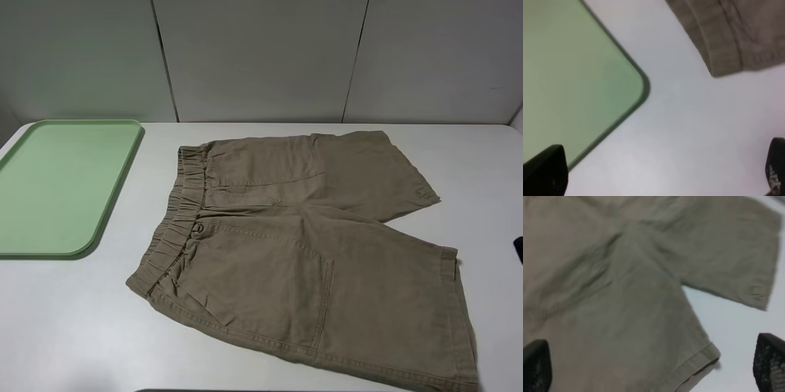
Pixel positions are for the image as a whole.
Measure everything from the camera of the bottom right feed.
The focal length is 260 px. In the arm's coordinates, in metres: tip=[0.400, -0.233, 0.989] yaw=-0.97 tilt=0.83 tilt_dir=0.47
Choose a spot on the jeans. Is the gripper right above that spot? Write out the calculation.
Jeans: pixel (613, 291)
Spot straight below the gripper: (619, 391)
Gap right in the picture ≈ -0.013 m
Gap up in the picture ≈ 0.140 m
Picture right, in the arm's axes = (cos(yaw), sin(yaw)) = (cos(-0.97), sin(-0.97)) = (0.565, -0.825)
Picture up, in the arm's axes = (-sin(yaw), cos(yaw)) = (0.825, 0.565)
Move = gap right × picture right + gap up × picture up = -0.013 × (0.565, -0.825) + 0.140 × (0.825, 0.565) = (0.108, 0.090) m
New position = tip + move = (0.400, -0.233) + (0.108, 0.090) = (0.508, -0.143) m
Distance to move = √(0.108² + 0.090²) = 0.141 m
Lined up (within 0.02 m)? 0.141 ≥ 0.02, so no
